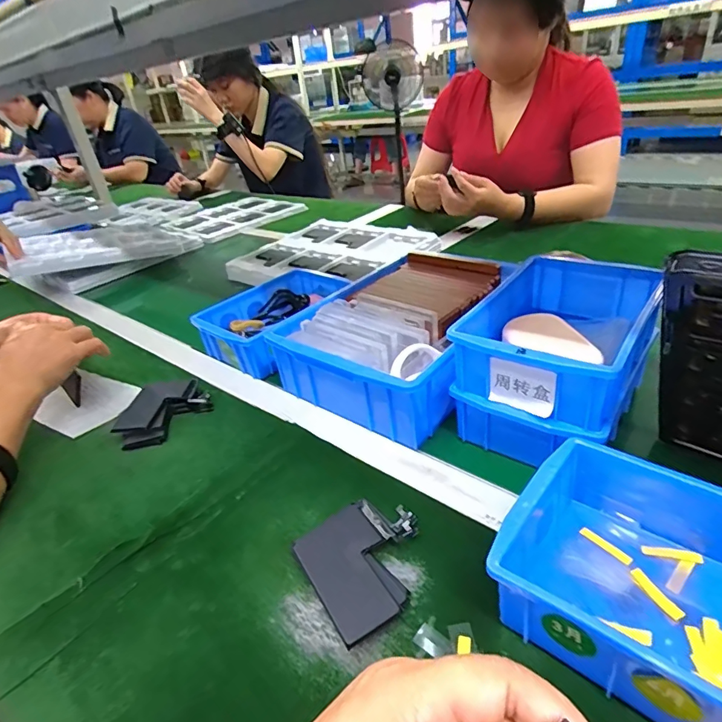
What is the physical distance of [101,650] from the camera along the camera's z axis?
31.6 cm

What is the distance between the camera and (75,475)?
468mm

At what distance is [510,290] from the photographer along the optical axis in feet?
1.496

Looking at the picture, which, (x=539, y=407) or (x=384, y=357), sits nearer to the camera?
(x=539, y=407)

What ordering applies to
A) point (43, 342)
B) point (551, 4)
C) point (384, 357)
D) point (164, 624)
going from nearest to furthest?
point (164, 624) < point (384, 357) < point (43, 342) < point (551, 4)

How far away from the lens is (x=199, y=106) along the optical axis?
149.7 centimetres

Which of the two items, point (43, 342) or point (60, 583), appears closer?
point (60, 583)

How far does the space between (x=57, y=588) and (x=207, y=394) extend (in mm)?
245

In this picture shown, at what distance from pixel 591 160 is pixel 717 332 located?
2.670ft

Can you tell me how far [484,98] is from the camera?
1.037 metres

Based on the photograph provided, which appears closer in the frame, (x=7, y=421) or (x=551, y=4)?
(x=7, y=421)

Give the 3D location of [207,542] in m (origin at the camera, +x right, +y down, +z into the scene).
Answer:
(-0.126, 0.149, 0.380)

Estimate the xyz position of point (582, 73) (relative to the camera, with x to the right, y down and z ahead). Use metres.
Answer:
(0.427, -0.556, 0.896)

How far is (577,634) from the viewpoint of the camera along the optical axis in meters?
0.253

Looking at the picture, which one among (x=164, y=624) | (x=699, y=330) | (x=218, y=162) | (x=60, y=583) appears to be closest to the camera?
(x=699, y=330)

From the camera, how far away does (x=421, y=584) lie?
0.330m

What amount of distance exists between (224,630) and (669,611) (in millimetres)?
286

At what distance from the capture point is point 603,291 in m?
0.476

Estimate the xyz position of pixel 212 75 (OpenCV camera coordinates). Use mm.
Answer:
(-508, -978, 1587)

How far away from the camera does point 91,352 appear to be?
1.784 ft

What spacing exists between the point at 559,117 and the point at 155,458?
0.961m

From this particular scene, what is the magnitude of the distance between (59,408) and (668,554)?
0.641 m

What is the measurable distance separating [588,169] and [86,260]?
1.049 meters
